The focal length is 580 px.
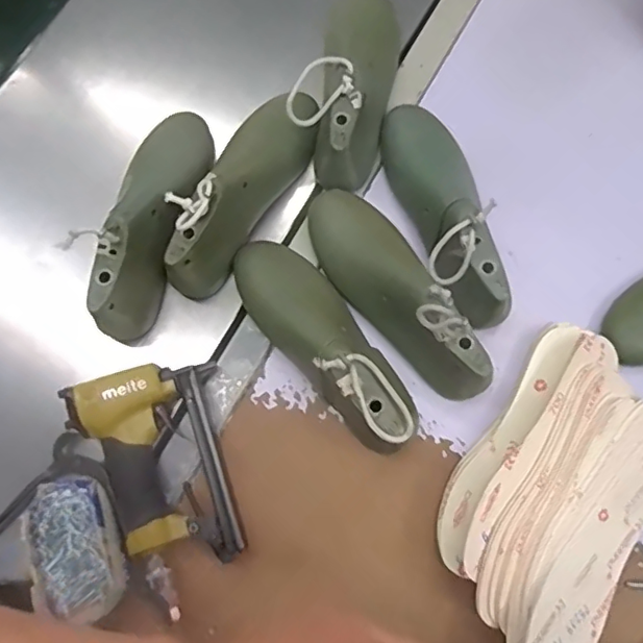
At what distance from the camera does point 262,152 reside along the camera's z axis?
1.972 ft

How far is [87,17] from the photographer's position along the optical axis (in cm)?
72.1

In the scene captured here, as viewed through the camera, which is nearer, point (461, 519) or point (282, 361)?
point (461, 519)

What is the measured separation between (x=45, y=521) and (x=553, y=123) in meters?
0.673

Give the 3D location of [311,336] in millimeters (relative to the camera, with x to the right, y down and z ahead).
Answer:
(-10, 15, 592)

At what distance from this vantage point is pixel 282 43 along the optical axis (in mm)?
714

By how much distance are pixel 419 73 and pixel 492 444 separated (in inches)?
16.90

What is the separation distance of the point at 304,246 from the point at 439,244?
0.150 metres

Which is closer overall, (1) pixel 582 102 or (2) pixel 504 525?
(2) pixel 504 525

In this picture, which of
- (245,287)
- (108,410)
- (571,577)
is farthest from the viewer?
(245,287)

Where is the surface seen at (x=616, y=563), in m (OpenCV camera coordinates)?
(0.265, 0.218, 0.510)

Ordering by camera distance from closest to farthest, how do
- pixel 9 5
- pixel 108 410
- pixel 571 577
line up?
1. pixel 571 577
2. pixel 108 410
3. pixel 9 5

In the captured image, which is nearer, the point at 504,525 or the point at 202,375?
the point at 504,525

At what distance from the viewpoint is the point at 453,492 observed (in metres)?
0.534

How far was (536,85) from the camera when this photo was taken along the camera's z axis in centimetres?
67.0

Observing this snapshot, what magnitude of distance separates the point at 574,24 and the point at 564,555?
58.8cm

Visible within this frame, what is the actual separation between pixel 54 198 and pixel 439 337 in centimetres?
47.5

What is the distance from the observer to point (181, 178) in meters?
0.619

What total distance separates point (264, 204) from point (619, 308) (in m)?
0.386

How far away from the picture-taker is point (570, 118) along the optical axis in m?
0.657

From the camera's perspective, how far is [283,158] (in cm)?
61.3

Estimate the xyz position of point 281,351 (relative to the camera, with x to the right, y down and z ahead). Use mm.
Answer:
(-40, 31, 592)

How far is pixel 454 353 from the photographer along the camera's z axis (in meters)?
0.513
